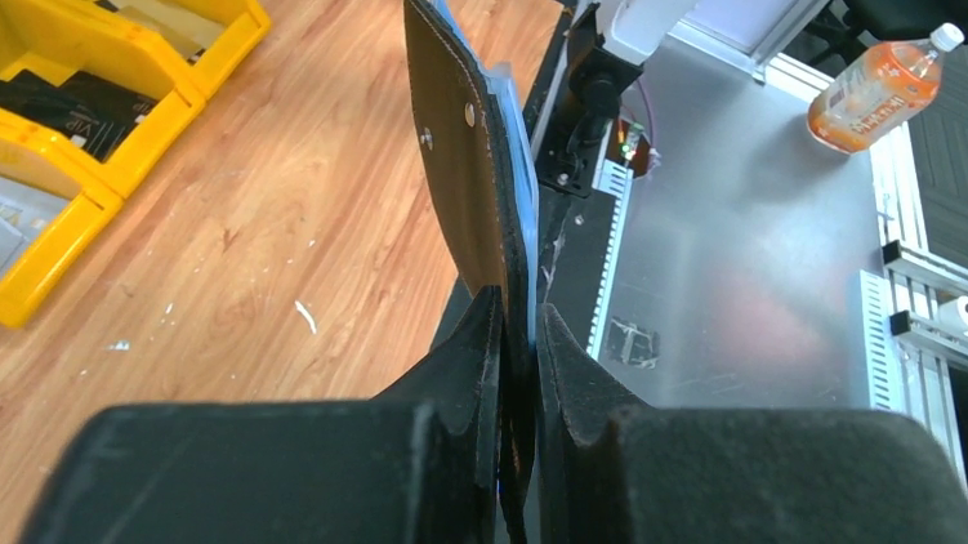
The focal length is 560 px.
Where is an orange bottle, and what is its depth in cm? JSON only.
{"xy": [886, 87], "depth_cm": 72.1}
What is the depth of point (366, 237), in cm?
53.3
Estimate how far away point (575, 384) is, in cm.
8.8
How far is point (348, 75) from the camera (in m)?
0.613
